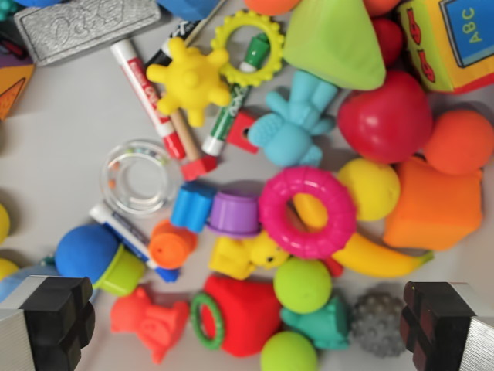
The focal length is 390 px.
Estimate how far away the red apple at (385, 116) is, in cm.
34.4
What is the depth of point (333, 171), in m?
0.412
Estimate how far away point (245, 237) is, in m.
0.382
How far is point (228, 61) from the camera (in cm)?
35.9
